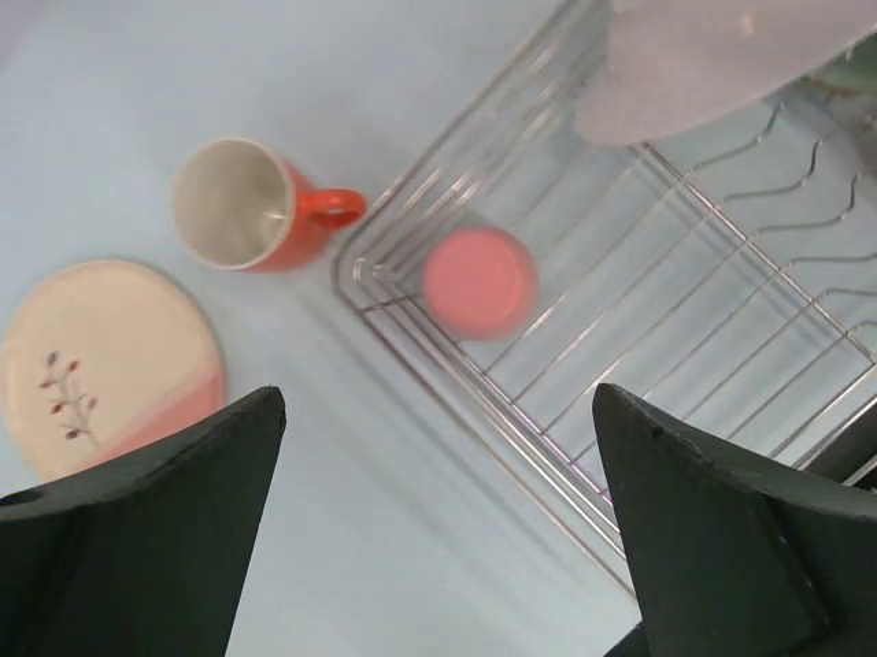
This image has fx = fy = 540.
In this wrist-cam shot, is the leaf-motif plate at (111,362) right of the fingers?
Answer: Nope
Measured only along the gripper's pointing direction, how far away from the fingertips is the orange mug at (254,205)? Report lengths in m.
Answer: 0.248
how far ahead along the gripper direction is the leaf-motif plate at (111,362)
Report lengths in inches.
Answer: 7.3
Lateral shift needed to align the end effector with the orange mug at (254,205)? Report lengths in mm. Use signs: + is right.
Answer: -140
